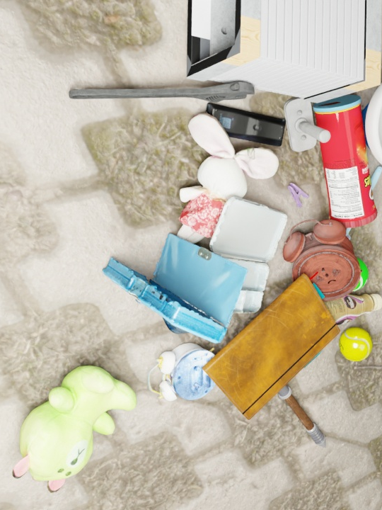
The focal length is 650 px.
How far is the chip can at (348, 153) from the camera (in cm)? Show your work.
Edges: (336, 98), (355, 227)
Actual span across the line of sight: about 22.7 cm
Apparent span = sqrt((355 - 336)^2 + (227 - 98)^2) = 130 px
Distance = focal length * actual span / apparent span = 650 * 22.7 / 130 = 113.5 cm
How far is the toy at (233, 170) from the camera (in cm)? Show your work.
Edges: (199, 113), (199, 241)
Actual span across the line of sight: about 19.9 cm
Apparent span = 241 - 113 = 128 px
Distance = focal length * actual span / apparent span = 650 * 19.9 / 128 = 101.1 cm
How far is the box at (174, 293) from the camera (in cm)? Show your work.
Edges: (109, 258), (232, 315)
Actual span across the line of sight: about 19.1 cm
Apparent span = sqrt((232 - 109)^2 + (315 - 258)^2) = 136 px
Distance = focal length * actual span / apparent span = 650 * 19.1 / 136 = 91.3 cm
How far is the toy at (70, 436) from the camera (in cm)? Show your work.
Edges: (106, 370), (15, 477)
Actual span across the line of sight: about 21.0 cm
Apparent span = sqrt((106 - 15)^2 + (477 - 370)^2) = 140 px
Distance = focal length * actual span / apparent span = 650 * 21.0 / 140 = 97.5 cm
